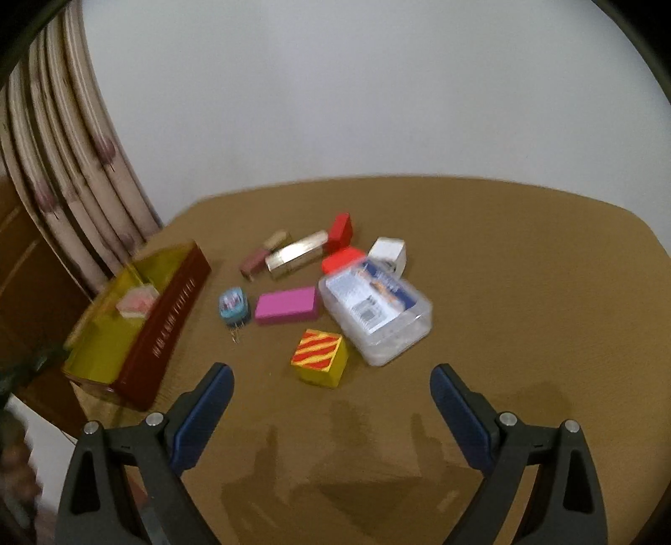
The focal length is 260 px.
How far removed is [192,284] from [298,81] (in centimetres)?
42.0

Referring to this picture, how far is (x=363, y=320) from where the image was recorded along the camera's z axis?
0.649 feet

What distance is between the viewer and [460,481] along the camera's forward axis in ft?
0.41

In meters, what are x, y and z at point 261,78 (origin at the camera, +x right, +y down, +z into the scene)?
(-0.136, -0.434, 0.388)

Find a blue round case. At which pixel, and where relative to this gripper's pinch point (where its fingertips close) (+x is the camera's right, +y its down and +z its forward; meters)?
[233, 304], offset (-0.108, -0.018, 0.149)

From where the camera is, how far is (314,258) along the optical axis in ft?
1.07

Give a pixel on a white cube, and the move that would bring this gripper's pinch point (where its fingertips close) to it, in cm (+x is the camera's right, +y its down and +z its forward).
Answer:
(388,252), offset (6.1, -7.4, 12.8)

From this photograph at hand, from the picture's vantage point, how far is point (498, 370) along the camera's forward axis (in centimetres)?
17.8

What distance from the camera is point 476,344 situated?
0.670 feet

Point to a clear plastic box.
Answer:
(378, 310)

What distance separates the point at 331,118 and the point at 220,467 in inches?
22.30

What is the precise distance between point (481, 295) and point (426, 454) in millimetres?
172

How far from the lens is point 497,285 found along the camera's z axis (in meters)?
0.24

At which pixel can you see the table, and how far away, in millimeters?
[524,273], 241 millimeters

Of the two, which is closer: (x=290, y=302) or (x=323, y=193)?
(x=290, y=302)

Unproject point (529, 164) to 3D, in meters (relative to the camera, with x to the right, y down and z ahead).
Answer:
(0.380, -0.234, 0.328)

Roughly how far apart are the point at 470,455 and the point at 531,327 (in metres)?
0.20

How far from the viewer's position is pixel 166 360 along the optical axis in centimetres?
26.7

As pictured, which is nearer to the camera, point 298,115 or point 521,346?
point 521,346

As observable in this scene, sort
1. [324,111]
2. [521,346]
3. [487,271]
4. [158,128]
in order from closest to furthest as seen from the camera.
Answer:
1. [521,346]
2. [487,271]
3. [324,111]
4. [158,128]

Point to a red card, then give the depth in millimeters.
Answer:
(340, 232), 309 millimeters

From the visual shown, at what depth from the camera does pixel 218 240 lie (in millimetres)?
423

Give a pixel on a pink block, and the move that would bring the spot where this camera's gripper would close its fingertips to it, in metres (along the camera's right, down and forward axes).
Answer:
[287,306], offset (-0.041, -0.018, 0.130)
